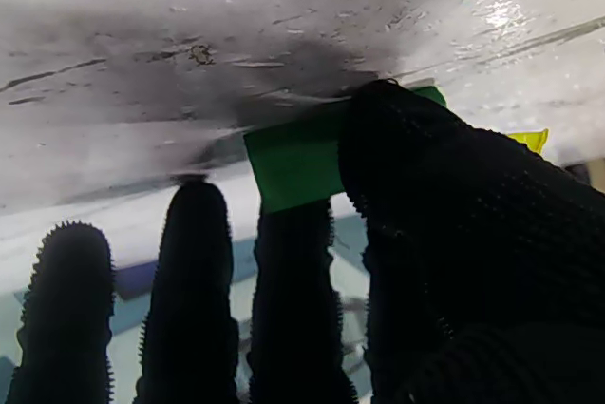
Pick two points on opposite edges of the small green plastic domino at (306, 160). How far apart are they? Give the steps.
Real size ≈ 1.6 cm
Opposite edges: (294, 120), (318, 199)
Size in pixels = √((318 - 294)² + (199 - 120)²) = 83 px
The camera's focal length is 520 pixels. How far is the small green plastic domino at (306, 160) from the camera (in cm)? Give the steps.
Depth = focal length × real size / size in pixels = 520 × 1.6 / 83 = 10.0 cm
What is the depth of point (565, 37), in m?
0.095
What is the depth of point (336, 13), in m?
0.071
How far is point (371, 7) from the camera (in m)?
0.072
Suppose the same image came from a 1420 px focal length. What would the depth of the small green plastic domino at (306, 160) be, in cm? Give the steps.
Depth = focal length × real size / size in pixels = 1420 × 1.6 / 83 = 27.4 cm
